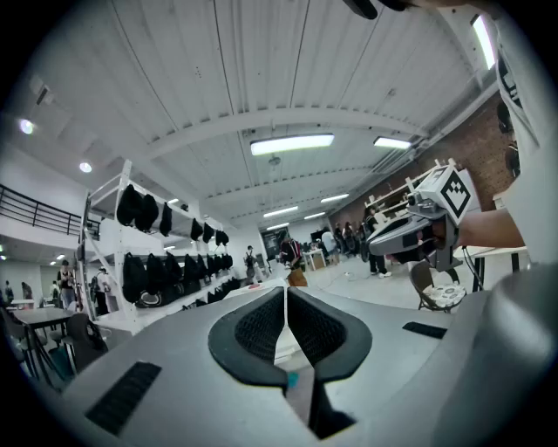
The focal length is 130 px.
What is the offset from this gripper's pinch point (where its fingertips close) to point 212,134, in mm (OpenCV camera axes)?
(-838, -1095, 1190)

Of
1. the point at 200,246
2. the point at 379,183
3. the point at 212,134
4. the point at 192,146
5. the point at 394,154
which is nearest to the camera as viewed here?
the point at 212,134

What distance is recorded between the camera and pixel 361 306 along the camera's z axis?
0.215 ft

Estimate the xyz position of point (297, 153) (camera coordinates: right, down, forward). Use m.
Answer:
(0.320, -1.400, 2.492)

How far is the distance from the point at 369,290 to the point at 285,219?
3786 mm

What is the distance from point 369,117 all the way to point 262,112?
173.6 centimetres

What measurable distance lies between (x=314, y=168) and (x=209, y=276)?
322.3 centimetres

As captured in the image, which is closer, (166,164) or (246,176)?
(166,164)

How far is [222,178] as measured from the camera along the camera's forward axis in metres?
2.568

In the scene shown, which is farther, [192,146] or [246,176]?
[246,176]

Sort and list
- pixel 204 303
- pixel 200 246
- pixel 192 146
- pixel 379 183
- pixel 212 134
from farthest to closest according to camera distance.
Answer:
pixel 379 183, pixel 200 246, pixel 192 146, pixel 212 134, pixel 204 303

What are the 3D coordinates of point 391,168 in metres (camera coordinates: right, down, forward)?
(3.479, -1.729, 3.335)

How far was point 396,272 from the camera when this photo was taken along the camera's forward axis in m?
2.258

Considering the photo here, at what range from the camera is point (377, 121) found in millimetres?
1633

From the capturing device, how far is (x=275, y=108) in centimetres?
138.9

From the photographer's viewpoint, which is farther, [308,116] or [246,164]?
[246,164]

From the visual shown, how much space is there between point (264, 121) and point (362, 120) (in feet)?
5.042

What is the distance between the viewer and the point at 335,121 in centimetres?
151.8

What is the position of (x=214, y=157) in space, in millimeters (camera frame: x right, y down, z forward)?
(-1124, -1084, 1948)

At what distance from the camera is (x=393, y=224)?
19.9cm

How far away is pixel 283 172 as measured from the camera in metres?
3.074

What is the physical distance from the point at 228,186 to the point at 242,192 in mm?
418

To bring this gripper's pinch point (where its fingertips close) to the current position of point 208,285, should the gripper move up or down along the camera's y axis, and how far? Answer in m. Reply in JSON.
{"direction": "down", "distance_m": 0.733}

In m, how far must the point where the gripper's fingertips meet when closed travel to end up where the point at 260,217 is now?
5.079

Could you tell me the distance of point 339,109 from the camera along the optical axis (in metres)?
1.517

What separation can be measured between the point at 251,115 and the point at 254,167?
1223mm

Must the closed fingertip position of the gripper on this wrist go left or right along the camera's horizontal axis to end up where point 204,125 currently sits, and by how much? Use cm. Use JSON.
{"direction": "left", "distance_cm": 96.3}
